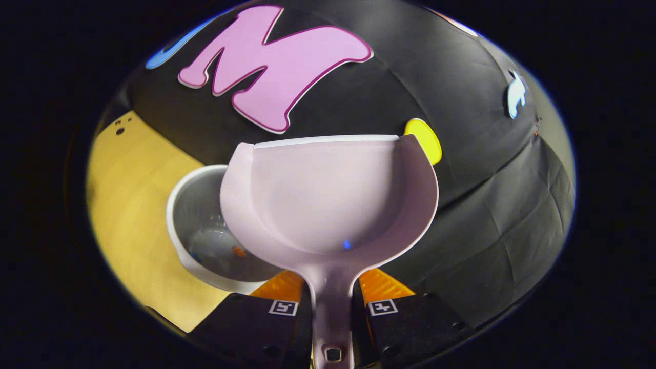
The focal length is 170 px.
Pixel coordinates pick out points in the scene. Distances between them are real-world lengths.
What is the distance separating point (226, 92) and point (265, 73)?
110 mm

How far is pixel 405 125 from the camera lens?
0.348m

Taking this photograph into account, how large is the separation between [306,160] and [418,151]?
117mm

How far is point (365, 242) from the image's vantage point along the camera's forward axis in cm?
14.0

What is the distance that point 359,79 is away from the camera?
0.270 metres

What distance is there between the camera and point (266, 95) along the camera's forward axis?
287mm

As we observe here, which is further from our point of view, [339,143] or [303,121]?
[303,121]

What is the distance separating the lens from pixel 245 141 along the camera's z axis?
368 mm

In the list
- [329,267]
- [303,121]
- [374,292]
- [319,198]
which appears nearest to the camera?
[374,292]

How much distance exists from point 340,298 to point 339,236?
68 mm

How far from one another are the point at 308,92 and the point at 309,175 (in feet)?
0.835

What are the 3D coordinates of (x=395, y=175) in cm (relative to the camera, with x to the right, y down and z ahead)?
(6.8, -1.5, 15.8)

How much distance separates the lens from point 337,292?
8.9cm

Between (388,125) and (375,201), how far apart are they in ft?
0.956

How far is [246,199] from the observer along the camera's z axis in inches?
5.89

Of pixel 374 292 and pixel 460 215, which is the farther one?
pixel 460 215

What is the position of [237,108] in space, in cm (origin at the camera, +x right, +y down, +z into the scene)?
(-21.6, -21.4, 30.0)

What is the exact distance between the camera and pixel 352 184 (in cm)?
15.8

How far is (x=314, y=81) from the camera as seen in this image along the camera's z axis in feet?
0.893

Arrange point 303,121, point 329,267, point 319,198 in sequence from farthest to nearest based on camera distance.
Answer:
point 303,121 → point 319,198 → point 329,267

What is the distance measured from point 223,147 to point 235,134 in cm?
6.5

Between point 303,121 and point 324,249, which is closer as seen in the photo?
point 324,249

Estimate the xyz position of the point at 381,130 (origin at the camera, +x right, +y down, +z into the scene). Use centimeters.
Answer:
(12.8, -16.1, 36.3)
